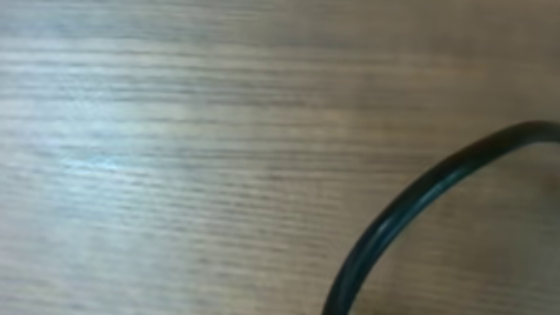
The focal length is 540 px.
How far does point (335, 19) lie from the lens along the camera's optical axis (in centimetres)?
13.4

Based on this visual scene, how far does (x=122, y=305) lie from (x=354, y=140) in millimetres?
69

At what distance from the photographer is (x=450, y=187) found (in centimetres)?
13.1

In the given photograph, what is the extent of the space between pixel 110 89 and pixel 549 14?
11.2cm

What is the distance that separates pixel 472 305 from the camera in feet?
0.427

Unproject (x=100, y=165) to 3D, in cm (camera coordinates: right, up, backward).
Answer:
(-4.3, -0.2, -13.6)

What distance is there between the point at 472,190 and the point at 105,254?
91 mm

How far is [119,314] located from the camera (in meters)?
0.134

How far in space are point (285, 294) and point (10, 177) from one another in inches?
2.85

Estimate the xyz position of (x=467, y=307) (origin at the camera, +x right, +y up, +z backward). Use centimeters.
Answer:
(4.6, -3.7, -13.0)

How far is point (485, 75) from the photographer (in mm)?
132

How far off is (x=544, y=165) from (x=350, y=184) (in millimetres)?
49

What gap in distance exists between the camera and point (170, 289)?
0.134 metres

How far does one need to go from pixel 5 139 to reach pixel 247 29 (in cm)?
6.4

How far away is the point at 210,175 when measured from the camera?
13.4cm

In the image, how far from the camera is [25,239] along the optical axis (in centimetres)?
13.6

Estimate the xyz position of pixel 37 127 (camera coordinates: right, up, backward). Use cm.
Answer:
(-5.9, 0.7, -13.7)

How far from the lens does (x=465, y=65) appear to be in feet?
0.435
